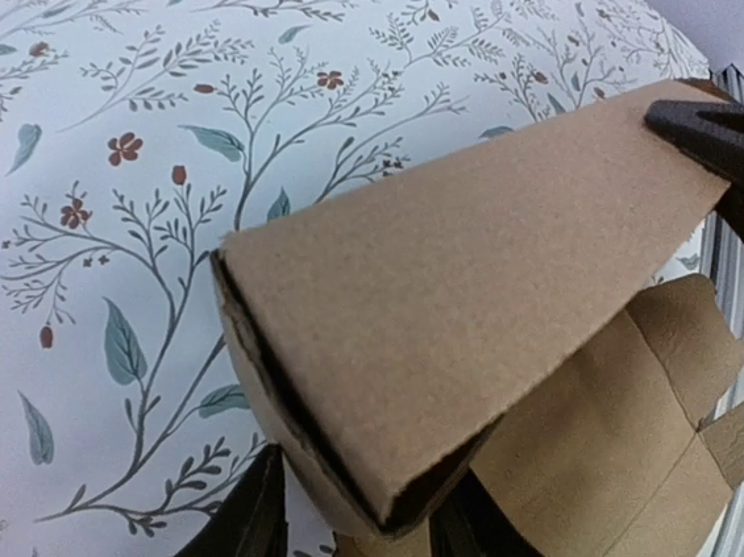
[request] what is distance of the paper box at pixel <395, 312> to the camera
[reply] The paper box at pixel <395, 312> lies at roughly 2.4 in from the camera.
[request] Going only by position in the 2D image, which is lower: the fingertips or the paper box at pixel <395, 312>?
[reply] The fingertips are lower in the 2D image.
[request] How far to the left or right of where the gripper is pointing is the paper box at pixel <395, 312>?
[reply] The left/right displacement of the paper box at pixel <395, 312> relative to the tool tip is 0.2 in right.
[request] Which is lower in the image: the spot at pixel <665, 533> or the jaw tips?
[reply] In the image, the spot at pixel <665, 533> appears lower than the jaw tips.
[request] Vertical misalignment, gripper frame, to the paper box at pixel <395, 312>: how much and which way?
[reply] In the end effector frame, the vertical misalignment between the approach axis and the paper box at pixel <395, 312> is 2.0 in up.
